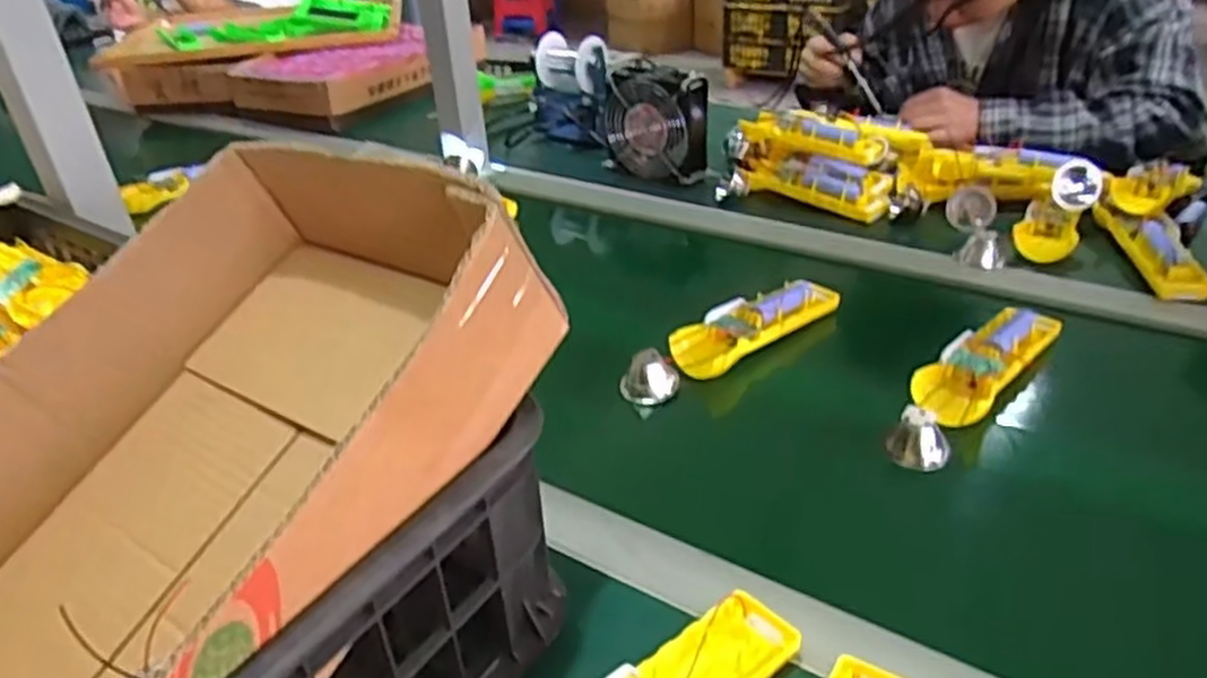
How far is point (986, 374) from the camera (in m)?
0.597
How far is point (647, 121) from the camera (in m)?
0.945
